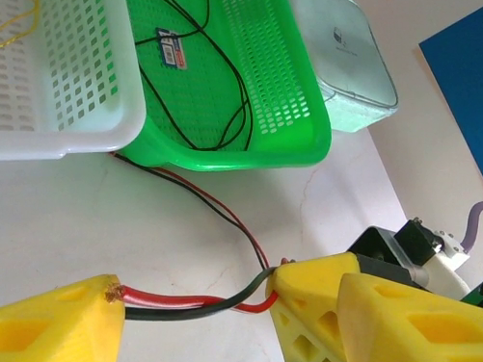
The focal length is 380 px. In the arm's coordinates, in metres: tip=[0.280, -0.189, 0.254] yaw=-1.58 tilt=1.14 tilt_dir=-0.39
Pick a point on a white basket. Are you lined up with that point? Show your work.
White basket: pixel (55, 94)
Where the gripper would land if it went straight down: (5, 350)
Error right in the image ≈ -0.020 m, after correcting for the viewing angle (in raw pixels, the point is right of the landing spot)
Error up in the image ≈ 0.195 m
Image right, in the arm's axes = (cos(yaw), sin(yaw)) = (cos(-1.58), sin(-1.58)) = (-0.009, -1.000)
Image up, in the arm's axes = (-sin(yaw), cos(yaw)) = (1.000, -0.009)
Move = error right × image right + error up × image up = -0.020 × (-0.009, -1.000) + 0.195 × (1.000, -0.009) = (0.195, 0.018) m
Goal = tip + move = (0.280, -0.189) + (0.195, 0.018) = (0.475, -0.171) m
Length of the move = √(0.195² + 0.018²) = 0.196 m
Lined up (within 0.02 m)? 0.196 ≥ 0.02, so no
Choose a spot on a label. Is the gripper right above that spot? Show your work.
Label: pixel (173, 56)
Where the gripper would land if it went straight down: (5, 350)
Error right in the image ≈ 0.094 m
Error up in the image ≈ 0.321 m
Image right, in the arm's axes = (cos(yaw), sin(yaw)) = (cos(-1.58), sin(-1.58)) = (-0.009, -1.000)
Image up, in the arm's axes = (-sin(yaw), cos(yaw)) = (1.000, -0.009)
Move = error right × image right + error up × image up = 0.094 × (-0.009, -1.000) + 0.321 × (1.000, -0.009) = (0.320, -0.097) m
Goal = tip + move = (0.280, -0.189) + (0.320, -0.097) = (0.600, -0.286) m
Length of the move = √(0.320² + (-0.097)²) = 0.334 m
Lined up (within 0.02 m)? 0.334 ≥ 0.02, so no
